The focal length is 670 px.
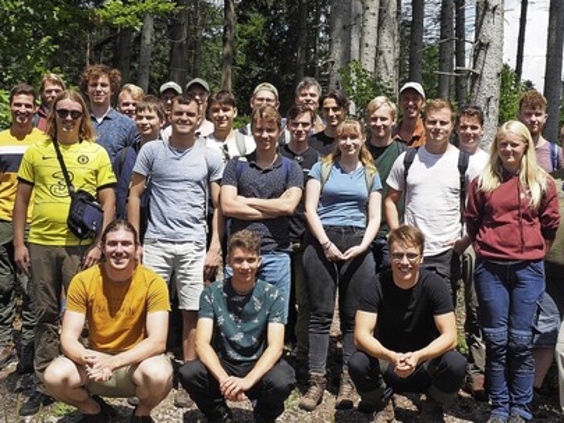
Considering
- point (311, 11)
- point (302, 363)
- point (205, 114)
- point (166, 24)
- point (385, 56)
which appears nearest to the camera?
point (302, 363)

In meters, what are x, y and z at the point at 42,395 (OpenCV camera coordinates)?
(-1.81, 1.40, 5.08)

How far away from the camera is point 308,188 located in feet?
16.9

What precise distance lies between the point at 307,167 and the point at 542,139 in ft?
6.60

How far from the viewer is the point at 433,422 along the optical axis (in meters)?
4.85

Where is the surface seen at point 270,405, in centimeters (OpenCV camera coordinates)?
(-8, 131, 453)

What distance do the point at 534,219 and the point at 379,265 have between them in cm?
122

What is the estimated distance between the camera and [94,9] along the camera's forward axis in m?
9.95

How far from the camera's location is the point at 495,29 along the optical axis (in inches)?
292

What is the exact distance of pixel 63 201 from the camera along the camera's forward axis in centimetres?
481

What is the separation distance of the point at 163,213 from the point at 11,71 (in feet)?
11.4

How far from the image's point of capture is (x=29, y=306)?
5352 millimetres

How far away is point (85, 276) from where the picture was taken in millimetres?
4518

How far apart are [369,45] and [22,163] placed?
8.21 metres

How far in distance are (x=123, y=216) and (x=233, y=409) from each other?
1.83 meters

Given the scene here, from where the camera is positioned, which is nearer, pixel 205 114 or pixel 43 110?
pixel 43 110

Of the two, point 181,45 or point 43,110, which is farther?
point 181,45

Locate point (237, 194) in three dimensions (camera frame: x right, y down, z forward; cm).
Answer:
(-34, -13, 509)

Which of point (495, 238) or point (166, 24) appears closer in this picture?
point (495, 238)

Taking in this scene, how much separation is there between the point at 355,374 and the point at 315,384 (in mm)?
553

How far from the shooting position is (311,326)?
5.15 meters

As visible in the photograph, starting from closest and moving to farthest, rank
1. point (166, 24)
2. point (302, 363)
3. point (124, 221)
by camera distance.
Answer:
1. point (124, 221)
2. point (302, 363)
3. point (166, 24)

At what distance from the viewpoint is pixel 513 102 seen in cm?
1834
